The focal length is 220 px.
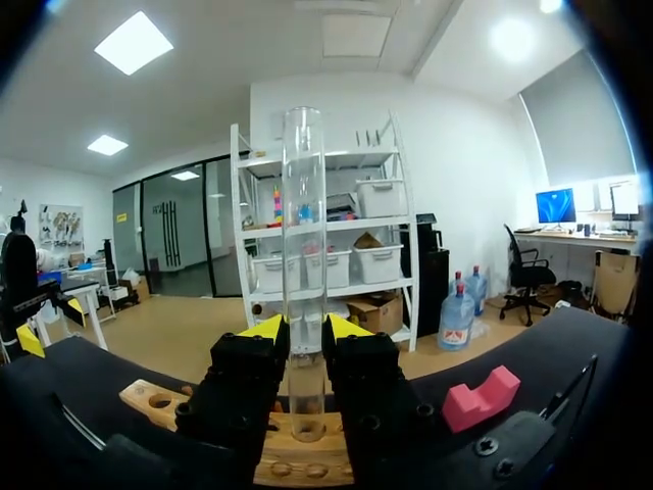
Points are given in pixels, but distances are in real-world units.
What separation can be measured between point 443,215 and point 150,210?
14.730 feet

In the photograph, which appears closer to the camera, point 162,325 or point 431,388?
point 431,388

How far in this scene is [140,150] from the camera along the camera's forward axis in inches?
107.35

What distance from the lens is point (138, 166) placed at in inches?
123.44

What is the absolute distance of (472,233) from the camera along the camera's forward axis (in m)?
1.717

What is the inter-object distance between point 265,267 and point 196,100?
2.233m

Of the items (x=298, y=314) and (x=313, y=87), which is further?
(x=313, y=87)

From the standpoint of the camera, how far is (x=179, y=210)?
315.6 cm

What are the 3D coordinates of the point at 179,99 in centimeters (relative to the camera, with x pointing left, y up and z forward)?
(159.0, 164.7, 180.5)

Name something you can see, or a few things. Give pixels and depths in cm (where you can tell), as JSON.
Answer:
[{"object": "pink block", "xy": [480, 400]}, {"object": "test tube", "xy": [303, 204], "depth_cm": 9.8}]

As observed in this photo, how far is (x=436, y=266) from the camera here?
4.730ft

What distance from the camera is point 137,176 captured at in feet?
10.417

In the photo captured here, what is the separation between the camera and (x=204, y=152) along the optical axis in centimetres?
303.5

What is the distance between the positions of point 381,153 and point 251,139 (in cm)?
114.4

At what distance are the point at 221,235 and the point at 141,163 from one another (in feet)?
8.143

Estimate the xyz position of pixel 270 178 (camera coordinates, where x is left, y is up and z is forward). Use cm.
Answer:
(35.5, 50.7, 176.8)

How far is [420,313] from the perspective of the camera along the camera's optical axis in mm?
1469

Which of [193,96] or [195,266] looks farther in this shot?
[195,266]
